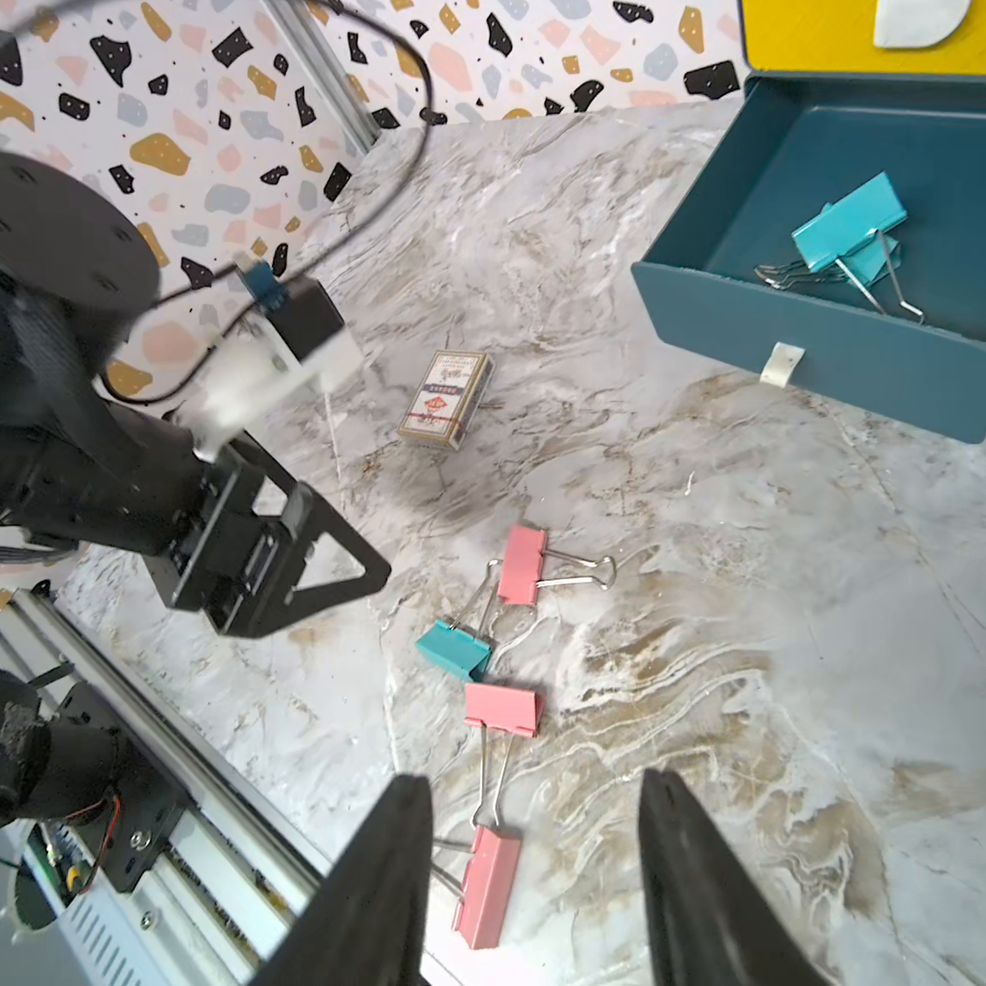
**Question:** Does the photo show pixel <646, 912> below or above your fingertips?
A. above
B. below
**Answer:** B.

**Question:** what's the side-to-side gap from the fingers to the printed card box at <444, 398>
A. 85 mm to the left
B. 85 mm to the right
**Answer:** A.

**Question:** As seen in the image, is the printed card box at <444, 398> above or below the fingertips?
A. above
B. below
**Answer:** A.

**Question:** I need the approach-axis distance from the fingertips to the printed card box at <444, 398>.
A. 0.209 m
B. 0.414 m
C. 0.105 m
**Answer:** B.

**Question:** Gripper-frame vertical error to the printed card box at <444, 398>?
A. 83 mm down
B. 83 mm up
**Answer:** A.

